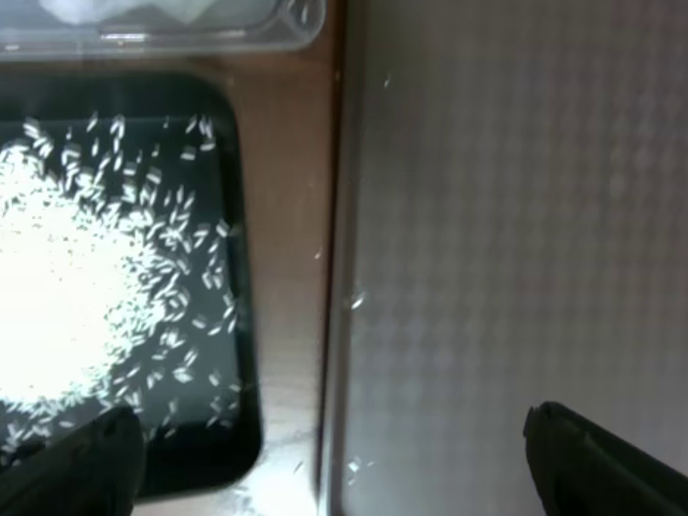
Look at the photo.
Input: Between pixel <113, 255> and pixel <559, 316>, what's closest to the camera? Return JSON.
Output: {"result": "pixel <113, 255>"}
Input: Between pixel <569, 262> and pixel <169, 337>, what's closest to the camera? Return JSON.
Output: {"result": "pixel <169, 337>"}
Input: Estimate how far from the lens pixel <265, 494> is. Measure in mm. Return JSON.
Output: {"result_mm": 257}
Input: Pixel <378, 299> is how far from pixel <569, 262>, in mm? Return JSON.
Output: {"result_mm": 121}
